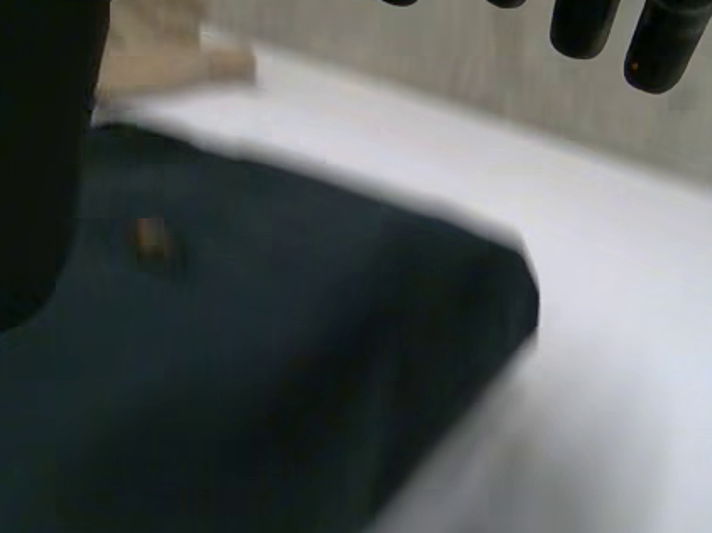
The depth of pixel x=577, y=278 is 0.387 m.
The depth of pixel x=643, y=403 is 0.290 m.
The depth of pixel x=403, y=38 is 0.712 m.
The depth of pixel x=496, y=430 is 0.262 m.
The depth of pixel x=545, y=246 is 0.419 m.
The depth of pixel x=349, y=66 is 0.761 m.
